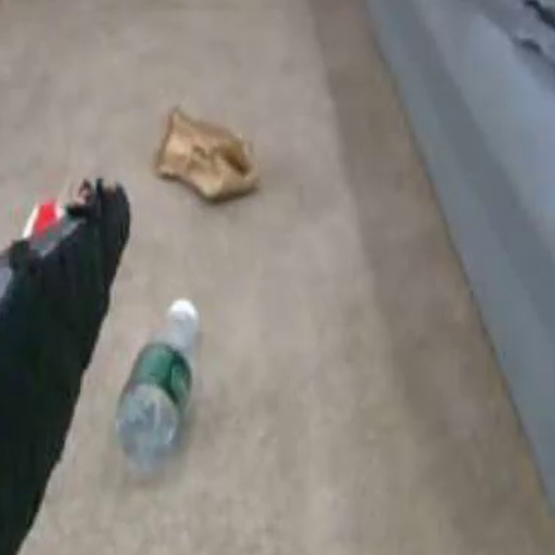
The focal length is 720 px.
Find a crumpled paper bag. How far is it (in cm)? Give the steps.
Location: (204, 156)
Opposite edges: (162, 137), (256, 185)
Size in pixels = √((256 − 162)² + (185 − 137)²) = 106 px
Actual size ≈ 16.0 cm
Distance = focal length × actual size ÷ size in pixels = 720 × 16.0 ÷ 106 = 108.7 cm
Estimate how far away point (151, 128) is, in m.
1.17
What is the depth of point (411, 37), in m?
1.10
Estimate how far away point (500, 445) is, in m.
0.76
